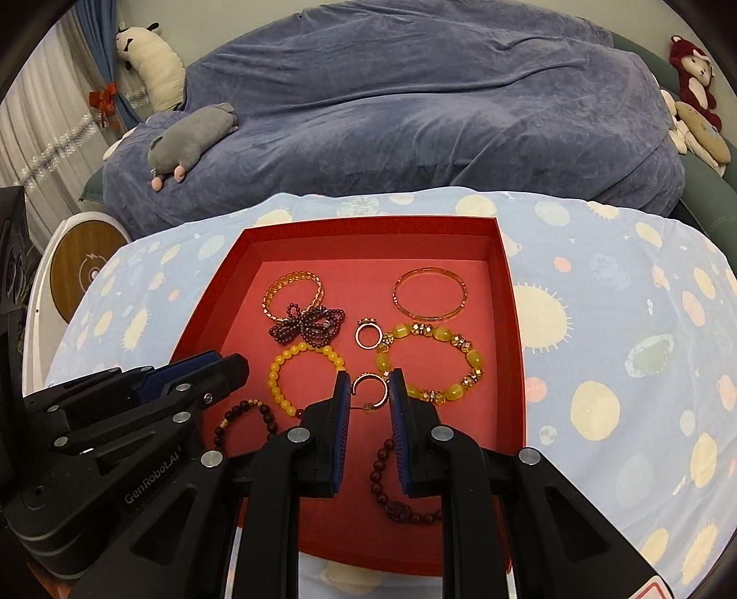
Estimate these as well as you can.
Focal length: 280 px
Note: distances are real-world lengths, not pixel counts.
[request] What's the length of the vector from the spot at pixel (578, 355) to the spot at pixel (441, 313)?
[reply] around 11.9 centimeters
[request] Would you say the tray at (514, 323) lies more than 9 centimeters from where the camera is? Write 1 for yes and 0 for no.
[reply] 1
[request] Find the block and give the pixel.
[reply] block not visible
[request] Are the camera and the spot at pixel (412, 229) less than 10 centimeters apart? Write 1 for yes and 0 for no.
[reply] 0
